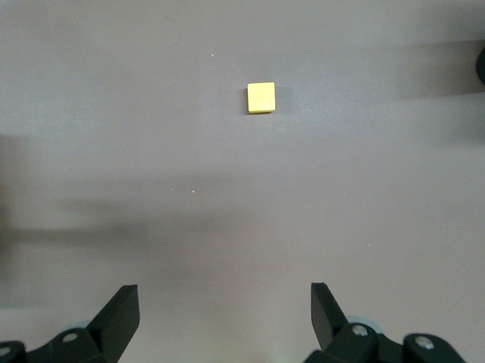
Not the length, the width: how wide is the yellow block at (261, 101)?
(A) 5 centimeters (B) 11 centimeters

(A)

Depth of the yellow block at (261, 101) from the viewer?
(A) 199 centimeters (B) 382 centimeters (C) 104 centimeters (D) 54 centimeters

(D)

